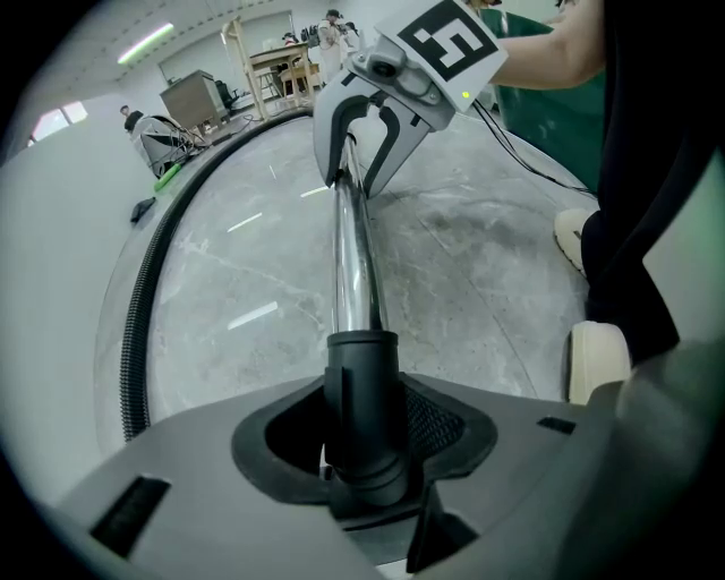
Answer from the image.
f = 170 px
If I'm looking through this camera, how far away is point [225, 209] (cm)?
25.6
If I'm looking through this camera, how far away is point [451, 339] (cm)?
14.1
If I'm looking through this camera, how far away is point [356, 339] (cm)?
9.2
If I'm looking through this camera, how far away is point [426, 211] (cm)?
21.2
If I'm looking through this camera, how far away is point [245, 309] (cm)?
16.5
